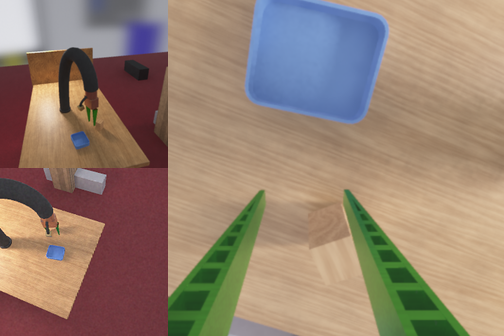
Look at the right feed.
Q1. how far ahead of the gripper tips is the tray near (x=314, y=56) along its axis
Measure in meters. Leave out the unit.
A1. 0.093

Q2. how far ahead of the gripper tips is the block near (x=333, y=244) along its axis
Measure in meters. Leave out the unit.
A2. 0.039

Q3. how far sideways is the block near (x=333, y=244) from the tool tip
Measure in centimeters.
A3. right: 2.4

